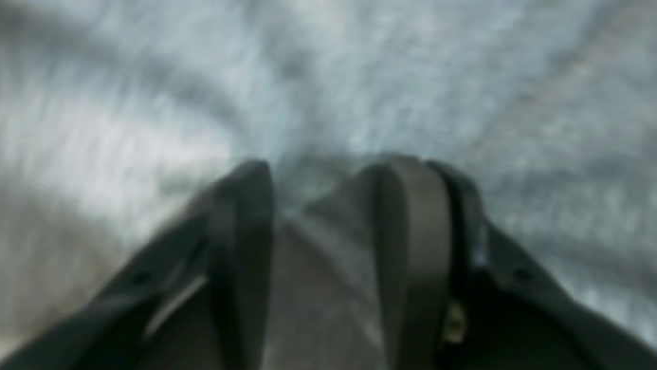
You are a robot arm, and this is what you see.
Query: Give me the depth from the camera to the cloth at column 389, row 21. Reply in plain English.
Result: The depth is 0.117 m.
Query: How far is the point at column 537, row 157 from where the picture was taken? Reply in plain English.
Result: About 0.115 m.
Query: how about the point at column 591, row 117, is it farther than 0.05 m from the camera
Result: yes
